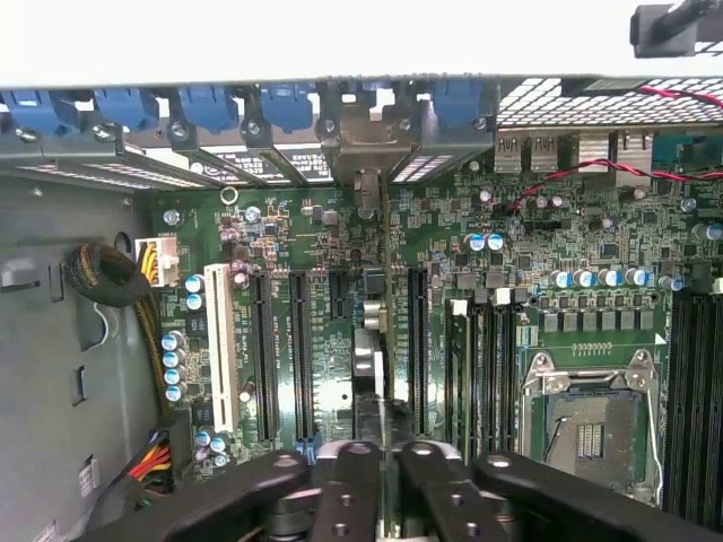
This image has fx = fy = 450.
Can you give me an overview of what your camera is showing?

I'm looking into an open computer case with a green circuit board full of slots, chips and capacitors. Blue clips line the top edge near the slot openings, and bundles of cables run along the left side. My dark gripper reaches in from the bottom of the view.

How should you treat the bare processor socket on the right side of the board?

Avoid touching the contacts inside it, since they can be easily damaged.

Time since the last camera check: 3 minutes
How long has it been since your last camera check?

3 minutes

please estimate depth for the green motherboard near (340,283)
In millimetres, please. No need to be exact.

230 millimeters.

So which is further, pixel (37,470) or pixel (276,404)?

Pixel (276,404).

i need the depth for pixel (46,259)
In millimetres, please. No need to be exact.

159 millimeters.

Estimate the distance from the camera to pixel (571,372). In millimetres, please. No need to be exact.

238 millimeters.

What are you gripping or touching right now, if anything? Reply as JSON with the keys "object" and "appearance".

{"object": "an upright expansion card, seen edge-on", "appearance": "thin and narrow from this angle, between the gripper's fingers"}

